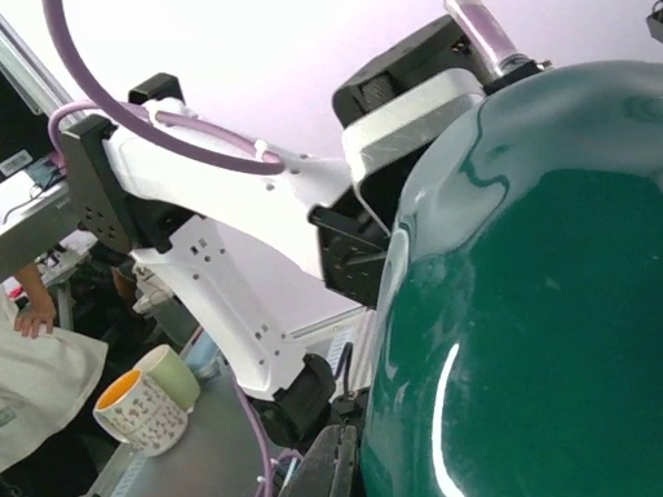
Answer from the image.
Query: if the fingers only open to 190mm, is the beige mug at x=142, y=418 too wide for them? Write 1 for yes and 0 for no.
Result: 0
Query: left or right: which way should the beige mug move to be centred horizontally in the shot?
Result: right
